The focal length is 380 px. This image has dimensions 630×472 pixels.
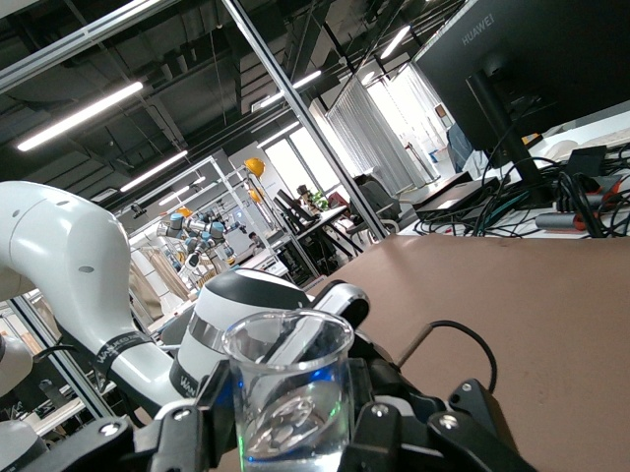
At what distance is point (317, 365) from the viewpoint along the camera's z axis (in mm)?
131

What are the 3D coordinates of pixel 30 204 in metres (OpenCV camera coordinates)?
(-0.331, -0.039, 0.434)

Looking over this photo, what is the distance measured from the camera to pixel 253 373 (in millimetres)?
131

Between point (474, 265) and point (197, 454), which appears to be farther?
point (474, 265)

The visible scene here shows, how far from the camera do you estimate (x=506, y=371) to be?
43.8 cm

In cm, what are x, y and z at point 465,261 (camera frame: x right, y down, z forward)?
(31.0, 4.9, 79.8)

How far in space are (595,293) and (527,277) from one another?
129 millimetres

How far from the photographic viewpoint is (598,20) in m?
0.629

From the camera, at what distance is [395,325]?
2.343 ft

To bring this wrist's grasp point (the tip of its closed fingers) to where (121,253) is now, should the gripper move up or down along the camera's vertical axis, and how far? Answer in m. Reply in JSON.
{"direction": "up", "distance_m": 0.041}

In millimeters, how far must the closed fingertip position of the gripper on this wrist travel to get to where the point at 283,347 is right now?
13

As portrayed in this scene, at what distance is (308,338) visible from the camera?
165 mm

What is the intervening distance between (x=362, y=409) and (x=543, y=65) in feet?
2.842

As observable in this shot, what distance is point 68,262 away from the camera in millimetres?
416

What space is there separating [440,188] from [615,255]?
950mm

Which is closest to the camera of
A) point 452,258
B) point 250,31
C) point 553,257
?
point 553,257

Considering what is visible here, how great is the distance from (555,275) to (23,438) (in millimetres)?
909

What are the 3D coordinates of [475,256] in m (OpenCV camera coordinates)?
(0.328, 0.039, 0.786)

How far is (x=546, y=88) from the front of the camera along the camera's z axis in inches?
30.69

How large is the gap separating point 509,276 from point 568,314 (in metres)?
0.171

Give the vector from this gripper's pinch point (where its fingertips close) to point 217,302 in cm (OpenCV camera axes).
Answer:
(-8.4, 0.2, 19.6)

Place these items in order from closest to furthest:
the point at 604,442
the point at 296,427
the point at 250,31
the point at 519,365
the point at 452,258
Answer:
the point at 296,427
the point at 604,442
the point at 519,365
the point at 452,258
the point at 250,31

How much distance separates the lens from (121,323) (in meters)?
0.435

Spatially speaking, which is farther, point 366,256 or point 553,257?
point 366,256

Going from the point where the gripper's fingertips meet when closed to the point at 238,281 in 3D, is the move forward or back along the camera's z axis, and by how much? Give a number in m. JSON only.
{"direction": "forward", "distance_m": 0.203}

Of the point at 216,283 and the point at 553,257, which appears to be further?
the point at 553,257

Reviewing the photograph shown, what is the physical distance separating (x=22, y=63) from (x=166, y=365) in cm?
129.5
